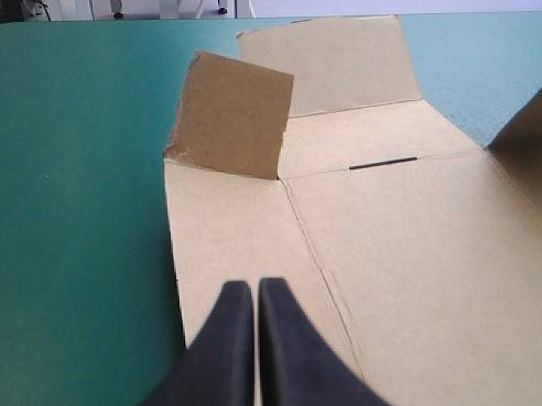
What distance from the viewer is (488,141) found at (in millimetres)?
505

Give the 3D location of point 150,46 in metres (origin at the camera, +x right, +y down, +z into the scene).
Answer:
(-0.147, -0.191, 0.651)

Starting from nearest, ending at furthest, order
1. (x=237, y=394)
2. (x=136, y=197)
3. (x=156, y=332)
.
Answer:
1. (x=237, y=394)
2. (x=156, y=332)
3. (x=136, y=197)

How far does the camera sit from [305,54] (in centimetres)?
49.0

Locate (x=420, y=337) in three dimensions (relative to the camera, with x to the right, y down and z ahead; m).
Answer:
(0.084, 0.076, 0.317)

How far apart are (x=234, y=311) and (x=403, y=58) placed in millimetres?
475

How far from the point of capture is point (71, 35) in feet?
2.199

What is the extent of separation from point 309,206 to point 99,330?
16.5cm

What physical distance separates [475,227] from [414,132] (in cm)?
12.0

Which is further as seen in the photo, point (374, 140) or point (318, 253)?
point (374, 140)

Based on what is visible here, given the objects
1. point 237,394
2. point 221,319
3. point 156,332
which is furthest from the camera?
point 156,332

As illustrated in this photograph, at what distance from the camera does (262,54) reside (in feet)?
1.554

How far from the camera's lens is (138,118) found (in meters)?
0.525

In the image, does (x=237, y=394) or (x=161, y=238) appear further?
(x=161, y=238)

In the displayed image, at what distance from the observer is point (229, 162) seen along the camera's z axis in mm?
399

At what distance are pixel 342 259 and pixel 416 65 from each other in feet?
1.158

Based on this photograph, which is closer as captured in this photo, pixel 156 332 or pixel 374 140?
pixel 156 332

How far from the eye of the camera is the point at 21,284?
1.187 ft

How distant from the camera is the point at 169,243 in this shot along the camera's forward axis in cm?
39.5

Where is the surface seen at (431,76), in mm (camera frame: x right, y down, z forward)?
(176, -140, 602)

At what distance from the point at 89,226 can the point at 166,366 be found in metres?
0.140

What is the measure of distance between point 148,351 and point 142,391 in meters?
0.025

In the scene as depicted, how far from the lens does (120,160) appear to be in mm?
472
